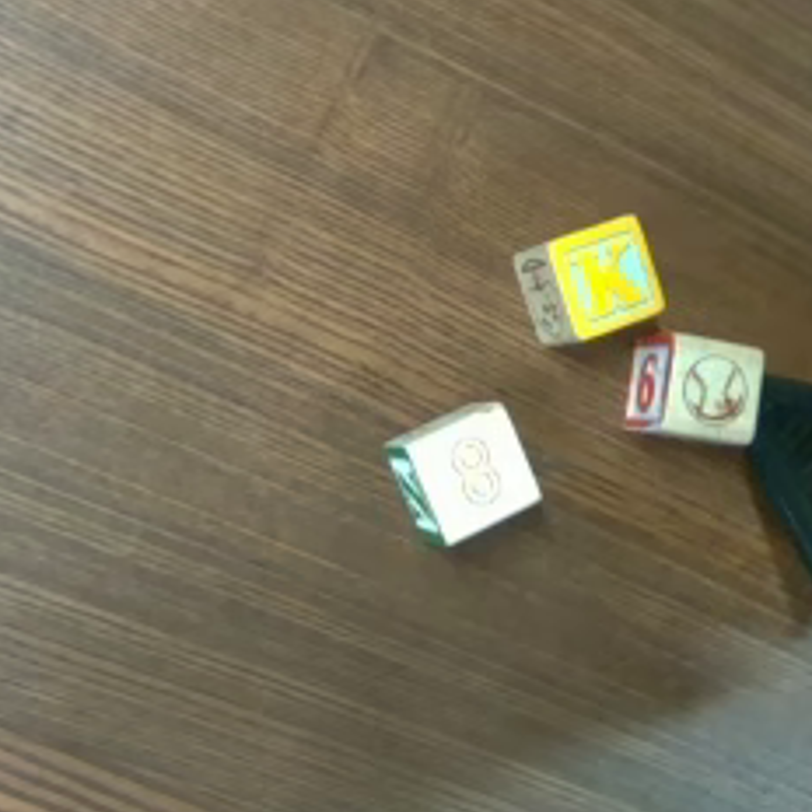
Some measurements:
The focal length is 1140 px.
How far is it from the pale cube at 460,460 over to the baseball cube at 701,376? about 0.077m
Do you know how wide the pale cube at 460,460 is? about 0.033m
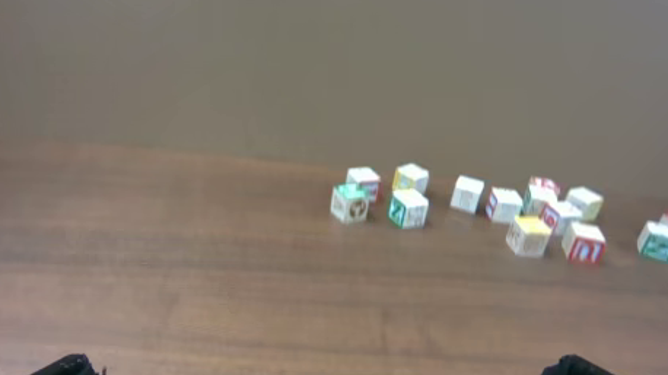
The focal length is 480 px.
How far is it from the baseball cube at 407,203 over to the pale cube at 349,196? about 0.062m
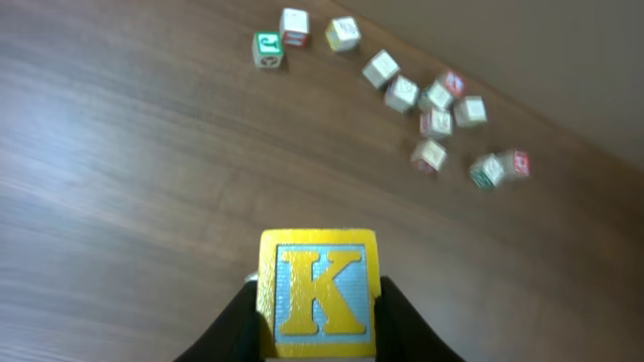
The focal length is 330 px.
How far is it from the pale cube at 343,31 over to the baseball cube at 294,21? about 0.065m
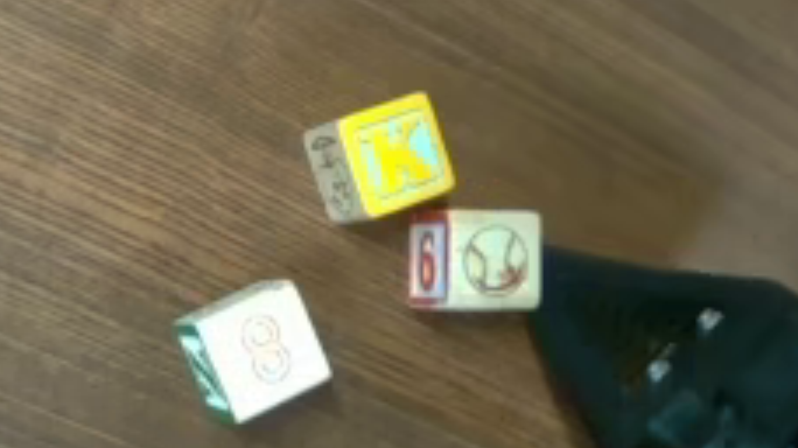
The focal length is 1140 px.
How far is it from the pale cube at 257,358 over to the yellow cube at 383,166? about 0.065m
